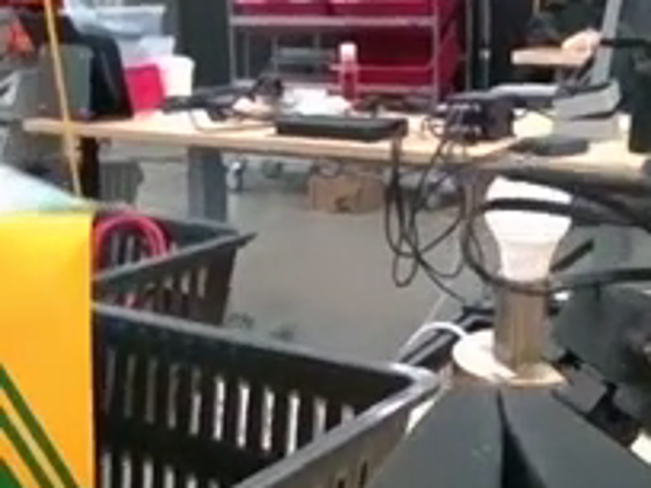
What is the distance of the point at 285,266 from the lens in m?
3.71

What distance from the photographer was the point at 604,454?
8.4 cm

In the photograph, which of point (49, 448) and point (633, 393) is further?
point (633, 393)

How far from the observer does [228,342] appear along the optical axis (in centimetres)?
22.3

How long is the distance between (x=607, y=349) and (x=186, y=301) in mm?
212

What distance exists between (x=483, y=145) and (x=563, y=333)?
1.69 meters

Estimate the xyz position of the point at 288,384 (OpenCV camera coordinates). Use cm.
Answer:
(-0.7, 2.9, 21.3)

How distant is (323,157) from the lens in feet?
7.42

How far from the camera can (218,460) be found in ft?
0.73

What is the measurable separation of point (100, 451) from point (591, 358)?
0.26 meters

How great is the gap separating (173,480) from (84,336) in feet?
0.33

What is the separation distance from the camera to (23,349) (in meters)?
0.14

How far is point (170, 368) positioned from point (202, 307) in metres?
0.08

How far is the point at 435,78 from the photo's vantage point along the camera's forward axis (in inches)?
190.22

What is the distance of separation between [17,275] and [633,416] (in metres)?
0.36

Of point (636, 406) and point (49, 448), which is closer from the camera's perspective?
point (49, 448)

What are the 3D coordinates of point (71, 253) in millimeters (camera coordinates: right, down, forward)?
(-33, 1, 137)

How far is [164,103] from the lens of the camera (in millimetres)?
2755

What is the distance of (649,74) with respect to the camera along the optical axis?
212.5 cm

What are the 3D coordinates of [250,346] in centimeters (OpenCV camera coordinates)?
(-1.5, 2.1, 21.9)
